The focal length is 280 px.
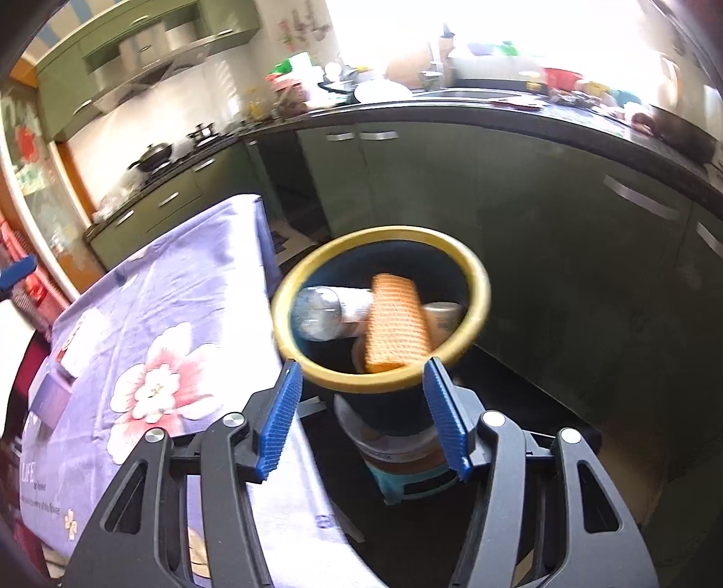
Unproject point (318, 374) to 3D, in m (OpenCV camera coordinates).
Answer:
(-0.034, 0.064, 0.229)

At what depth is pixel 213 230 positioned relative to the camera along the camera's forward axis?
1.288ft

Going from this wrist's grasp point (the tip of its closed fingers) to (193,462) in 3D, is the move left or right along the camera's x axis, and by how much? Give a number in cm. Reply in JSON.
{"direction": "left", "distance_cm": 5.0}

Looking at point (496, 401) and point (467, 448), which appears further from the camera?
point (496, 401)

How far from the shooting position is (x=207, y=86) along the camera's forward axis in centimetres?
150.4

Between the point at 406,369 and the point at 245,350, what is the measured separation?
0.14 metres

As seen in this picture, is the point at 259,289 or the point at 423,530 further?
the point at 423,530

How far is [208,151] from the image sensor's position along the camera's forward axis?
144.5cm

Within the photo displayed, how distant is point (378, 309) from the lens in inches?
12.57

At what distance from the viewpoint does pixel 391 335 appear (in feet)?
0.95

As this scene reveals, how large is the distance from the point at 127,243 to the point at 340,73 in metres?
1.68

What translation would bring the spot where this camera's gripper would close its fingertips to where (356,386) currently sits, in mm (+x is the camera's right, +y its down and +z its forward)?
(-3, 34, 86)

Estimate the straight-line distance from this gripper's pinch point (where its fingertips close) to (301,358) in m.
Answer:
0.13

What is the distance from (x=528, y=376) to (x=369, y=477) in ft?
1.86

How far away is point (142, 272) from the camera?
1.340 ft

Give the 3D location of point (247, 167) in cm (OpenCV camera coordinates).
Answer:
(-76.6, -90.3, 165.3)

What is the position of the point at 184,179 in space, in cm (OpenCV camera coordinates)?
(-114.1, -77.5, 143.6)

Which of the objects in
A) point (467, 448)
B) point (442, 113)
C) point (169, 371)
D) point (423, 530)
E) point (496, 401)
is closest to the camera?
point (467, 448)

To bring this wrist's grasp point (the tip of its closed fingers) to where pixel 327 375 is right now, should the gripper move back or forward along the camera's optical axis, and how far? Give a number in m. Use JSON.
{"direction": "forward", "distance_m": 0.097}

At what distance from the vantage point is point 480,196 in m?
0.51

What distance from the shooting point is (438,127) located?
0.48m

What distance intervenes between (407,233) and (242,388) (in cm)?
27.0

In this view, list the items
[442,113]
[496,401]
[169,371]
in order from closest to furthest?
[169,371] < [442,113] < [496,401]

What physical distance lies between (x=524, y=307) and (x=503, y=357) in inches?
10.12

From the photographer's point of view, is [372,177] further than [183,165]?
No

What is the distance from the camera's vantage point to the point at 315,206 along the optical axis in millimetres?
1261

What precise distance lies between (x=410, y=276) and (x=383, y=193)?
49.3cm
